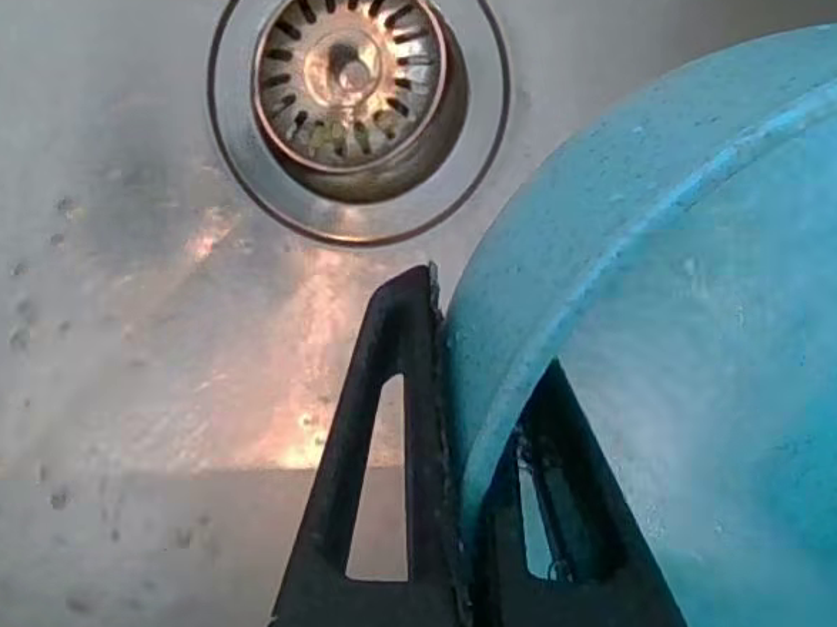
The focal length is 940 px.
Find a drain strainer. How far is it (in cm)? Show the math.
Pixel: (358, 73)
Edge pixels: (210, 86), (505, 86)
Span in pixels = 505 - 210 = 295 px
Real span: about 11.5 cm
Depth = focal length * real span / span in pixels = 940 * 11.5 / 295 = 36.6 cm
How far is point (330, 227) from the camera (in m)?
0.363
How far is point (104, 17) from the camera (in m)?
0.331
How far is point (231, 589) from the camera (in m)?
0.380
